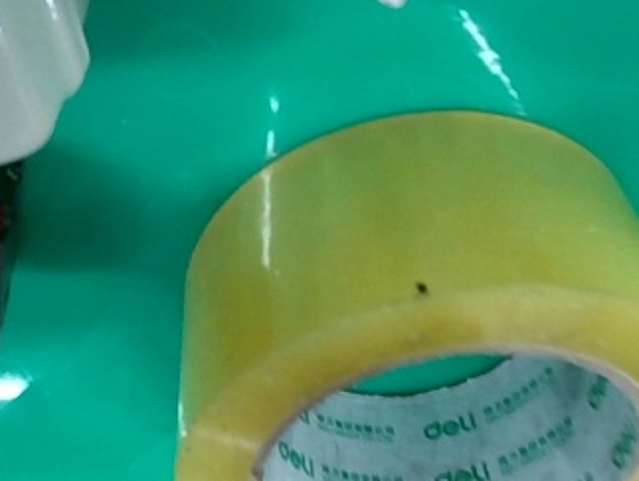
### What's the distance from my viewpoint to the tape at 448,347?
approximately 5.4 inches

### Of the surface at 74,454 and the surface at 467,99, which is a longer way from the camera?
the surface at 74,454

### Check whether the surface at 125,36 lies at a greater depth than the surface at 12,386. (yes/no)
no

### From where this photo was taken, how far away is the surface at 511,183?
approximately 5.8 inches

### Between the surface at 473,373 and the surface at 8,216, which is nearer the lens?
the surface at 8,216

